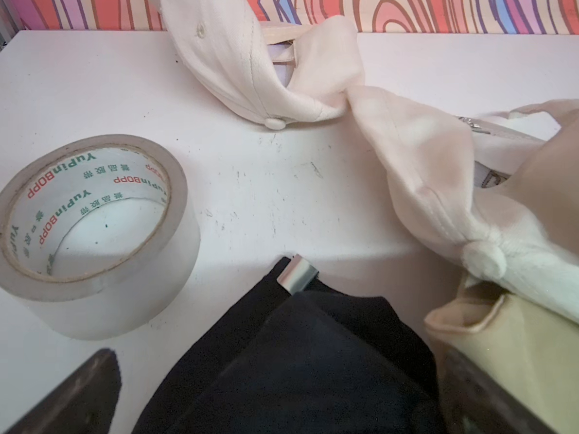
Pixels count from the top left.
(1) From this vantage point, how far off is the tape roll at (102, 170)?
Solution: 8 in
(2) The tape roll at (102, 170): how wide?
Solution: 4 in
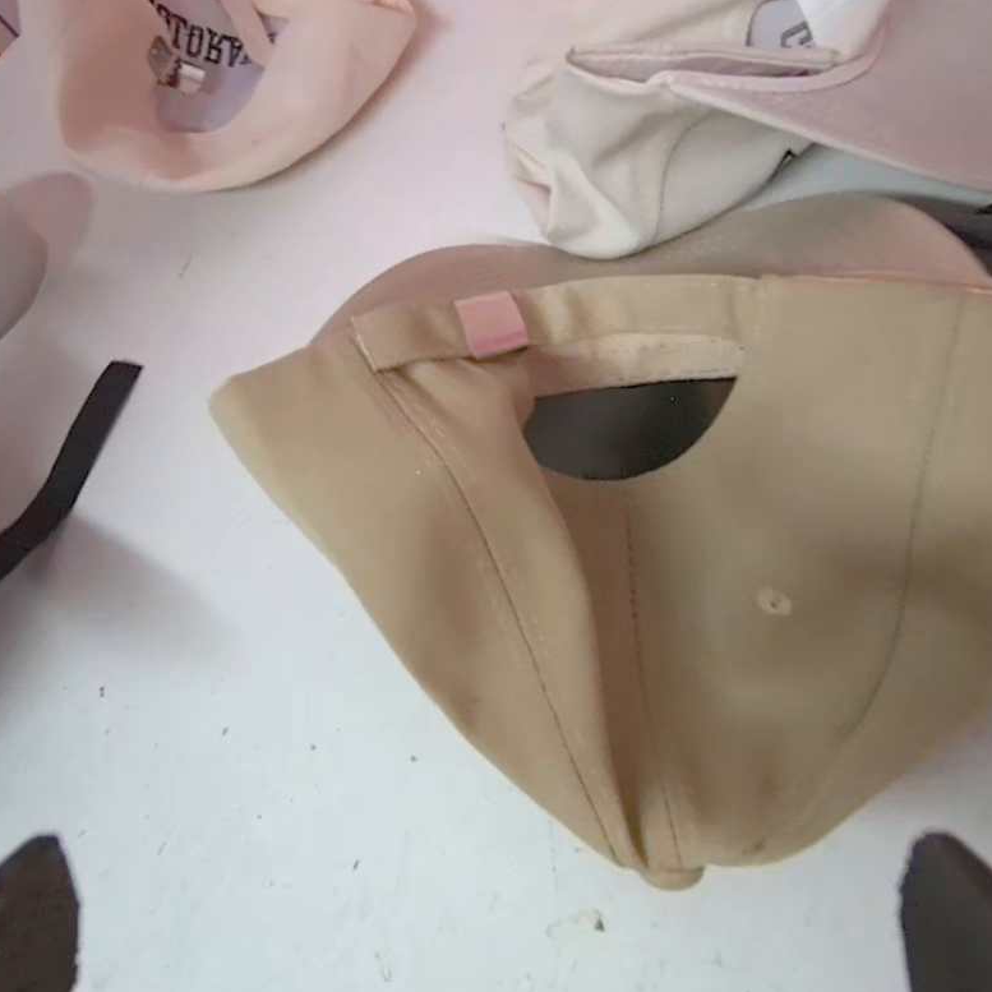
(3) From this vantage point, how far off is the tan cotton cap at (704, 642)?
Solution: 9 in
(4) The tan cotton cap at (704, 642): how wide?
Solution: 7 in
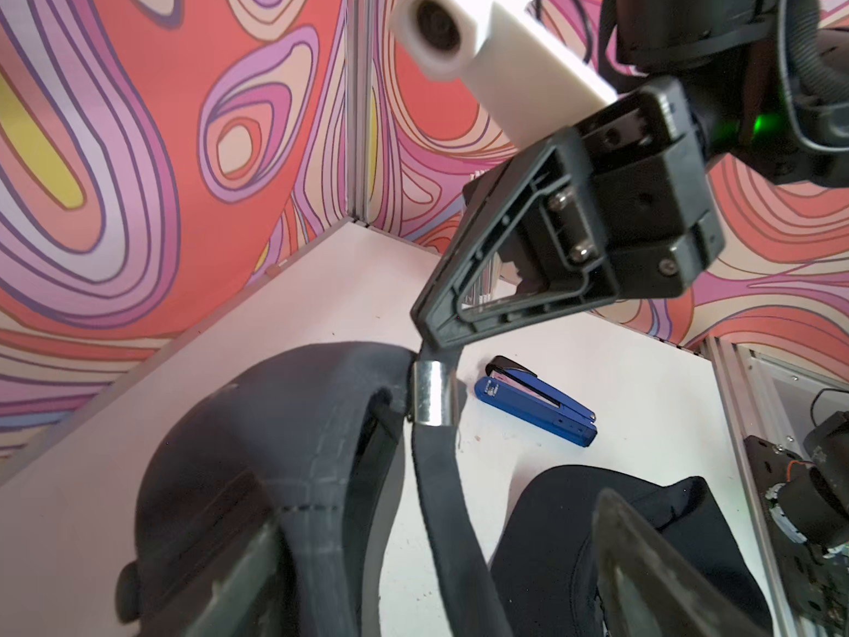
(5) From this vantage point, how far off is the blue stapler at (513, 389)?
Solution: 18 in
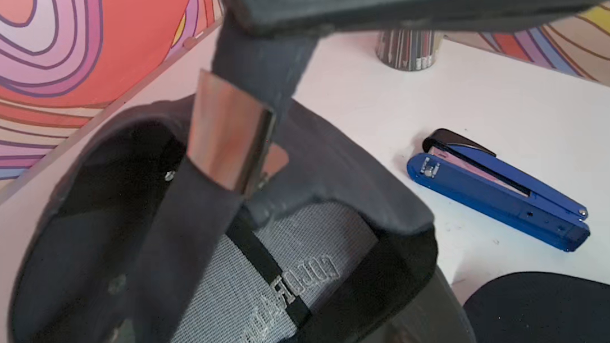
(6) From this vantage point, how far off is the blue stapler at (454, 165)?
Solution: 15 in
